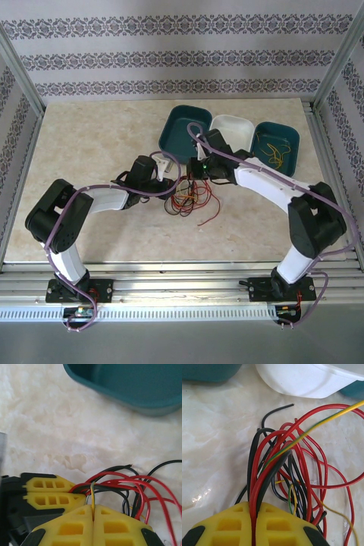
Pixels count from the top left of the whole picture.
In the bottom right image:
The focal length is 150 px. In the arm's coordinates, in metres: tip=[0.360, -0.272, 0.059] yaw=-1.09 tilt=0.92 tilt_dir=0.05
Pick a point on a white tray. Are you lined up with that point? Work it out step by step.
White tray: at (312, 379)
Where the gripper would land if lowered straight down: (230, 510)
Gap right in the image ≈ 0.067 m
Gap up in the image ≈ 0.135 m
Image right, in the arm's axes = (cos(yaw), sin(yaw)) = (cos(-1.09), sin(-1.09)) = (0.462, -0.887)
Image up, in the arm's axes = (-sin(yaw), cos(yaw)) = (0.887, 0.462)
Move = gap right × image right + gap up × image up = 0.067 × (0.462, -0.887) + 0.135 × (0.887, 0.462) = (0.151, 0.003) m
Goal = tip + move = (0.360, -0.272) + (0.151, 0.003) = (0.511, -0.269) m
Distance to move = √(0.151² + 0.003²) = 0.151 m
Lined up (within 0.02 m)? 0.151 ≥ 0.02, so no
